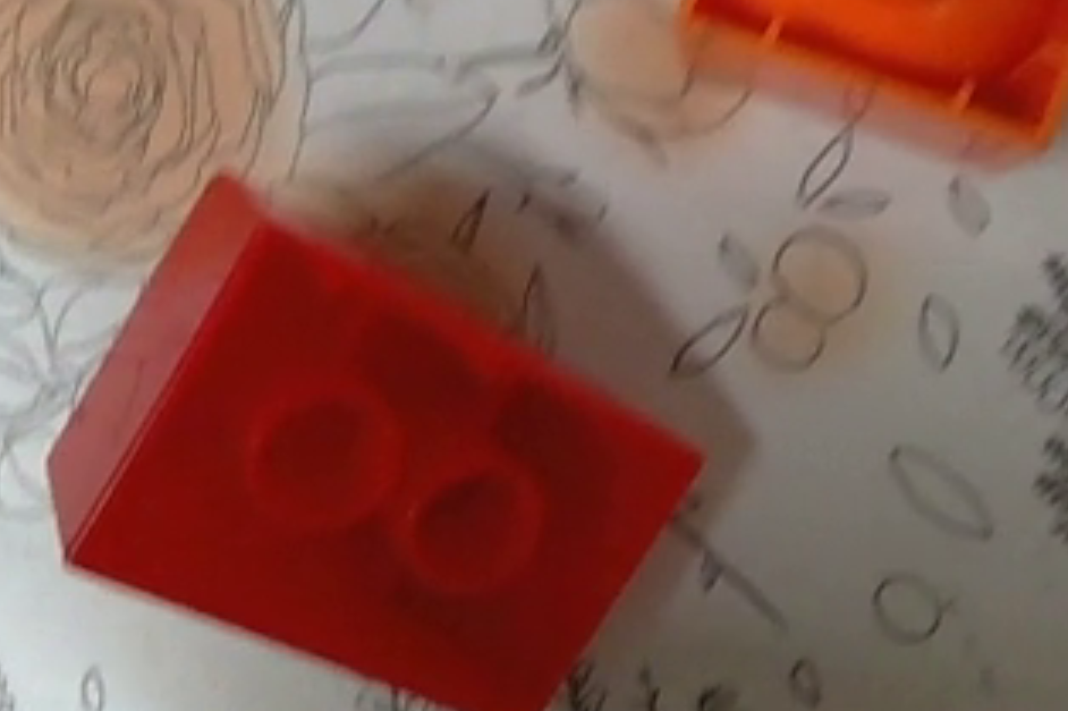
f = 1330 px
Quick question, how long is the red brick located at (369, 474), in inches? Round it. 2 in
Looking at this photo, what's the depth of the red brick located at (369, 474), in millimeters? 109 mm
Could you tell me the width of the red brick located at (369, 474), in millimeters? 32 mm
